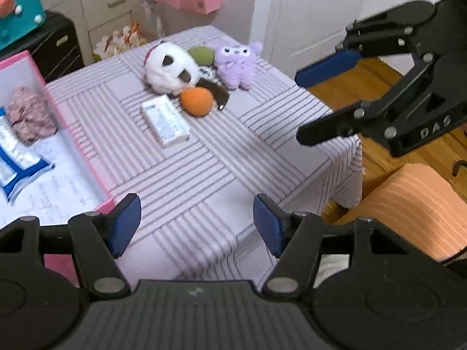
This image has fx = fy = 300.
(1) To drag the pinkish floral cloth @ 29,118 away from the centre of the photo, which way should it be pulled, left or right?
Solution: Left.
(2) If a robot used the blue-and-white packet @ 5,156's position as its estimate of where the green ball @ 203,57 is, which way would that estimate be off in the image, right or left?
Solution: Left.
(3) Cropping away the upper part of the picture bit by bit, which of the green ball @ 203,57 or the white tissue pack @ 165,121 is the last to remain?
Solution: The white tissue pack.
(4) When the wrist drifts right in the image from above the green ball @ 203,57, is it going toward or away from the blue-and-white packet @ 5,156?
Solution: Away from.
